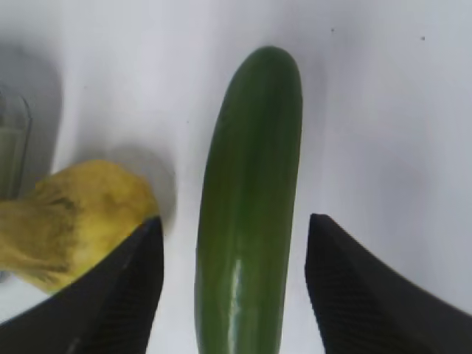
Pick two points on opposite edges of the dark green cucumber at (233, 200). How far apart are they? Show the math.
Real size ≈ 4.6 cm
Opposite edges: (202, 197), (292, 206)
Apparent size = √((292 − 202)² + (206 − 197)²) = 90 px
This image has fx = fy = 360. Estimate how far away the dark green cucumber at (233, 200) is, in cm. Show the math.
Distance = focal length × real size ÷ apparent size = 360 × 4.6 ÷ 90 = 18.4 cm
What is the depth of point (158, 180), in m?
0.217
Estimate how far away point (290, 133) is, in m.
0.181
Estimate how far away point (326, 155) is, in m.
0.205
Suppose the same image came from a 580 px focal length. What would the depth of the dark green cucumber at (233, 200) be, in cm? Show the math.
Distance = focal length × real size ÷ apparent size = 580 × 4.6 ÷ 90 = 29.6 cm
